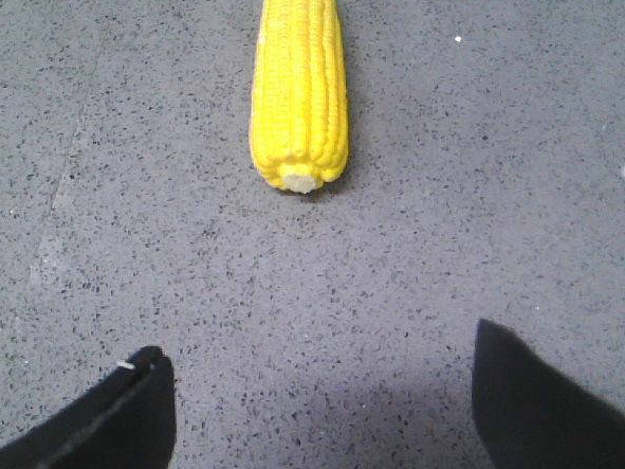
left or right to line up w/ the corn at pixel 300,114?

left

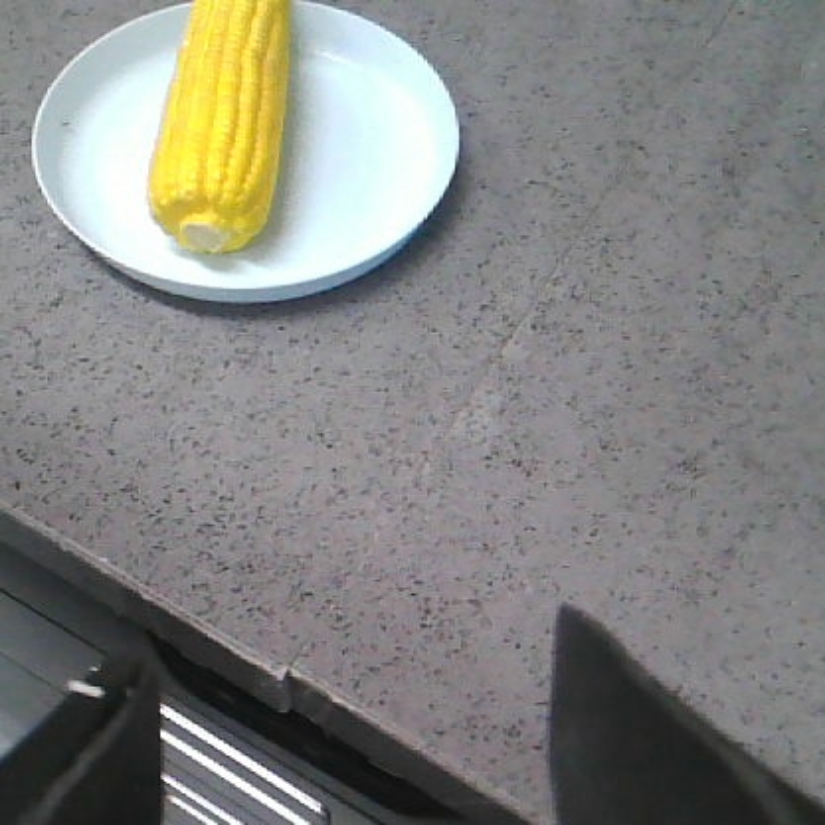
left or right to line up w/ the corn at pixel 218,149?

left

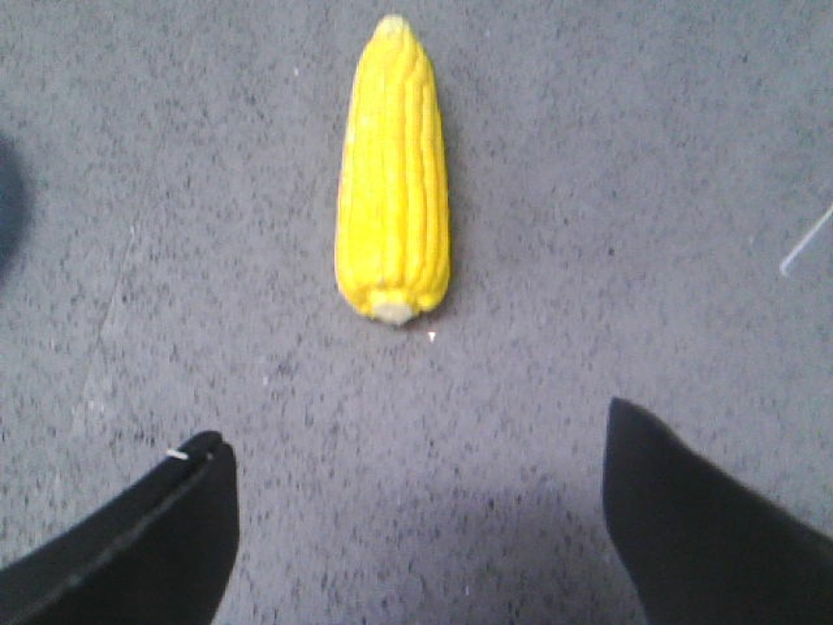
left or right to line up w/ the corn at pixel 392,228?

left

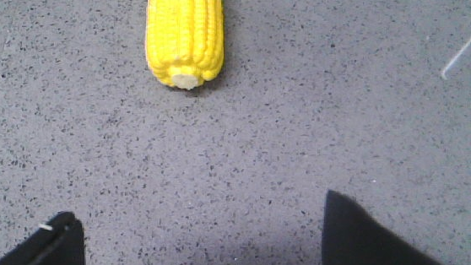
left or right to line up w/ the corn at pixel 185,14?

left

